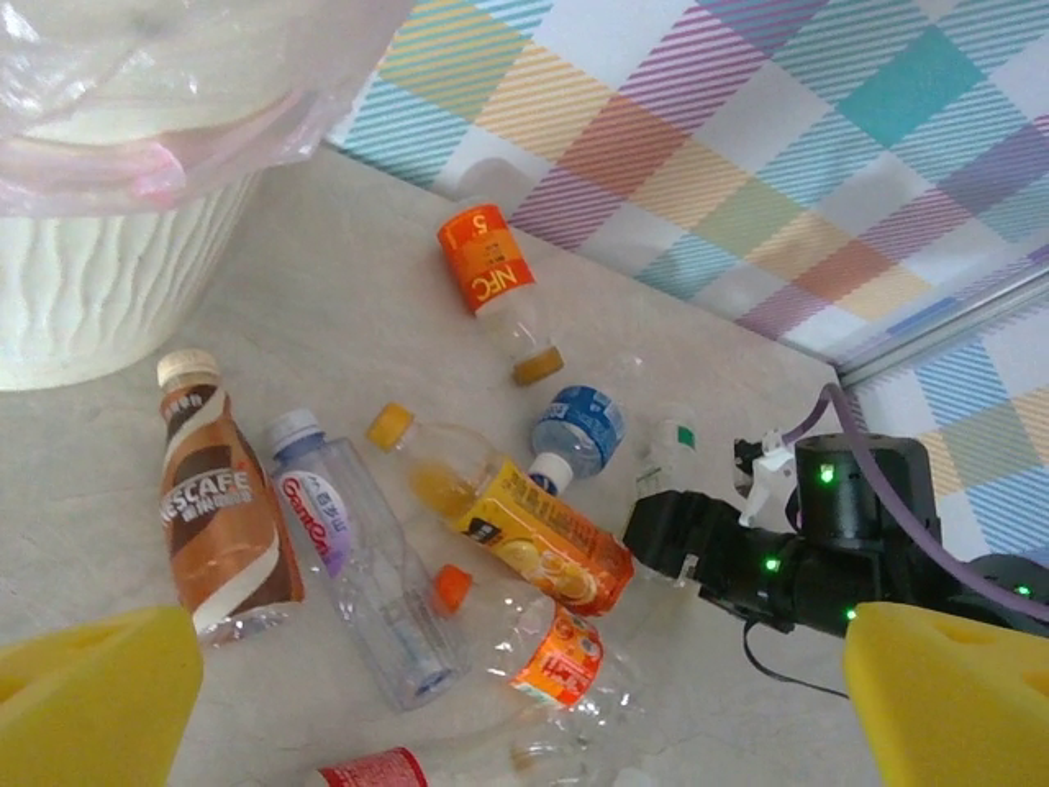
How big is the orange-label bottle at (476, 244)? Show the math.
Physical span ≈ 7.6 cm
Opposite edges: (460, 213), (502, 294)
Span in pixels = sqrt((502 - 460)^2 + (294 - 213)^2) = 91 px
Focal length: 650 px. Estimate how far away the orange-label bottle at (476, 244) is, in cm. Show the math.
Distance = focal length * physical span / span in pixels = 650 * 7.6 / 91 = 54.3 cm
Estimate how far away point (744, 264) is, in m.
0.734
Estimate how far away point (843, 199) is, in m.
0.656
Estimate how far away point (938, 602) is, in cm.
34.2
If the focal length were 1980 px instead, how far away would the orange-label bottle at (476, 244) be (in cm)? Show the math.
Distance = focal length * physical span / span in pixels = 1980 * 7.6 / 91 = 165.4 cm
